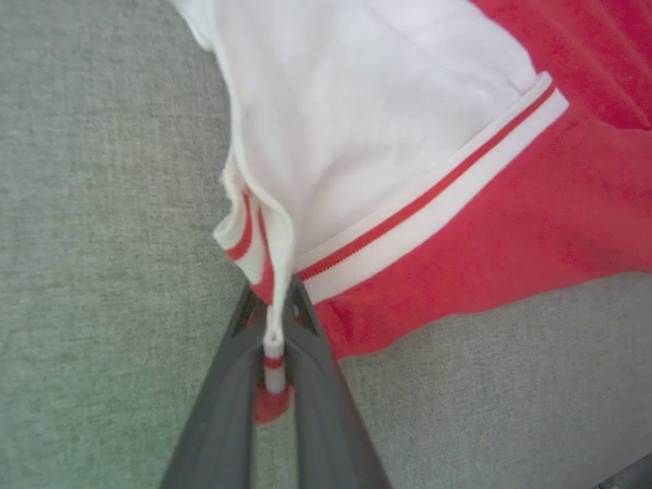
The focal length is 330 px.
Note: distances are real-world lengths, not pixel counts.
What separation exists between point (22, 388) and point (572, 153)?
0.200 meters

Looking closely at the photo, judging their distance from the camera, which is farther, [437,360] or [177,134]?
[437,360]

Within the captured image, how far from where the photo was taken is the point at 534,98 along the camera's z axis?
13.2 centimetres

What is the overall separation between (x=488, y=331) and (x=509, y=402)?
3.0 cm

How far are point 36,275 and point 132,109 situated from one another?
0.050m

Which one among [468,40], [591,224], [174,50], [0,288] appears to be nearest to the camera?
[0,288]

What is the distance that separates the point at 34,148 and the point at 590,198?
19.3 centimetres

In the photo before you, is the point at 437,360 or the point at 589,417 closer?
the point at 437,360

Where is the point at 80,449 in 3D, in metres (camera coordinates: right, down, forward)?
(-0.063, 0.053, 0.079)

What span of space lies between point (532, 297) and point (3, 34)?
196 mm

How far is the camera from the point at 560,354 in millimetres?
147

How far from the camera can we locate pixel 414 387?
4.65 inches

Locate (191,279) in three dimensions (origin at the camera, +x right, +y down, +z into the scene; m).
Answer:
(-0.037, 0.010, 0.089)

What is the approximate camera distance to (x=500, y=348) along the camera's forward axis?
5.26 inches

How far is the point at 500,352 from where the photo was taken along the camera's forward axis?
13.4 cm

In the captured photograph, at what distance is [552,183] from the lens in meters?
0.137

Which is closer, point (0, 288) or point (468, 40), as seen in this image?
point (0, 288)

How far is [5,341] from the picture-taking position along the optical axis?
0.072m

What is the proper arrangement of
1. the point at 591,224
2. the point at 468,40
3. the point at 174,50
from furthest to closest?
1. the point at 591,224
2. the point at 468,40
3. the point at 174,50

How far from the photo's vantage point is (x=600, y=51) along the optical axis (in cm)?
16.3

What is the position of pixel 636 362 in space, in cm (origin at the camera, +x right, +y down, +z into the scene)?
(14.4, 5.5, 16.7)

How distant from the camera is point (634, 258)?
154 millimetres

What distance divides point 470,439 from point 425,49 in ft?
0.460
